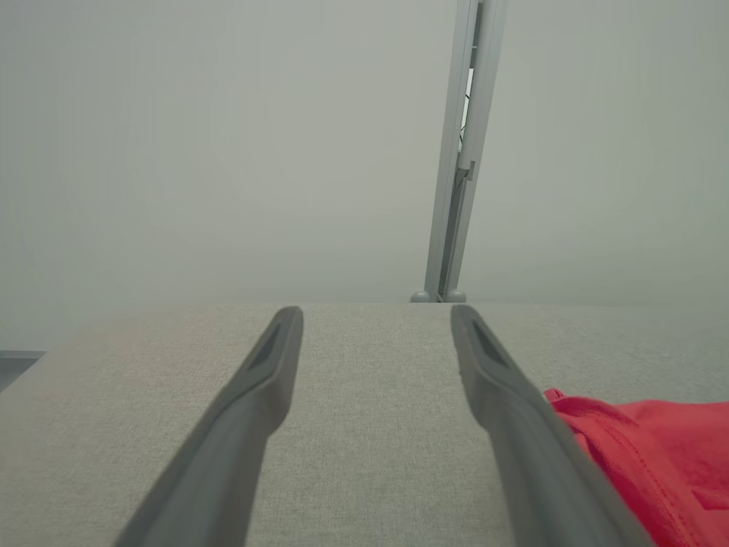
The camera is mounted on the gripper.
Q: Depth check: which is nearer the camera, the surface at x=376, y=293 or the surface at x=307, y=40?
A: surface at x=307, y=40
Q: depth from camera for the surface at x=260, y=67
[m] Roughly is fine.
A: 0.62
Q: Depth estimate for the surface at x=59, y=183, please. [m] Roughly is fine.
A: 0.71
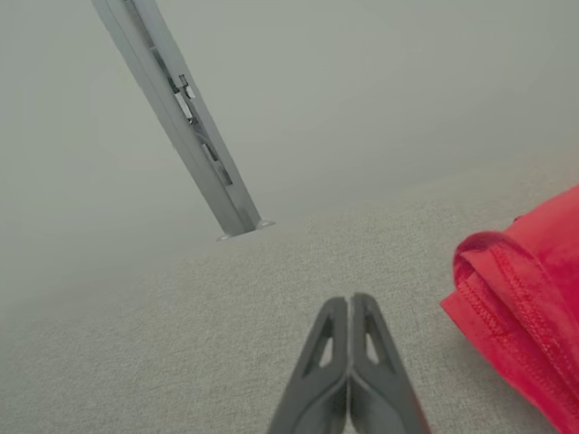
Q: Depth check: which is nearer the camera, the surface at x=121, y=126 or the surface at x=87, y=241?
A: surface at x=121, y=126
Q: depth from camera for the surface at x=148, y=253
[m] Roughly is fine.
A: 0.86
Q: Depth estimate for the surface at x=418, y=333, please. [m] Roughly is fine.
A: 0.25
